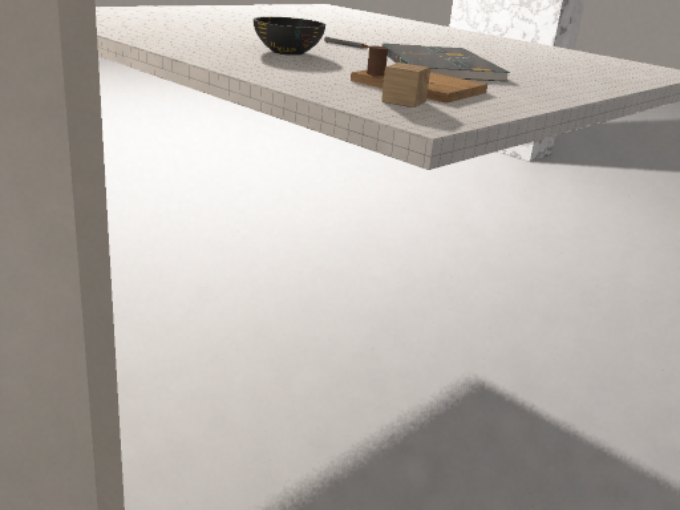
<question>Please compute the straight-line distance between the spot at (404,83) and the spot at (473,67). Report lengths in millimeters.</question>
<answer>245 mm.</answer>
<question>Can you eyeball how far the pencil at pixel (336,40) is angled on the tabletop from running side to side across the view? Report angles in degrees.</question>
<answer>33 degrees.</answer>
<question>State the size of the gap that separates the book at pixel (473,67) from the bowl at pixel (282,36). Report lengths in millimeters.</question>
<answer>103 mm.</answer>
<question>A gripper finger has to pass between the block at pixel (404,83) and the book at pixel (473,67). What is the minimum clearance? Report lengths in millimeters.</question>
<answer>138 mm.</answer>
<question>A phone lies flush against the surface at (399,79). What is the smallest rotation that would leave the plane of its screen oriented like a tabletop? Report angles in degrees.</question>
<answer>90 degrees.</answer>
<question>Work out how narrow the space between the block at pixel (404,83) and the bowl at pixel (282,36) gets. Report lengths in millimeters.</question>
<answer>225 mm.</answer>
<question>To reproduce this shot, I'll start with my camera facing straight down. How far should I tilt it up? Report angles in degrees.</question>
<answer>65 degrees.</answer>
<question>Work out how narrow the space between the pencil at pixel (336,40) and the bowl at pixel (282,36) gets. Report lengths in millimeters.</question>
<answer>92 mm.</answer>
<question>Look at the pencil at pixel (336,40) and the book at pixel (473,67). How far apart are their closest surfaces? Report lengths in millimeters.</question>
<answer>14 mm.</answer>
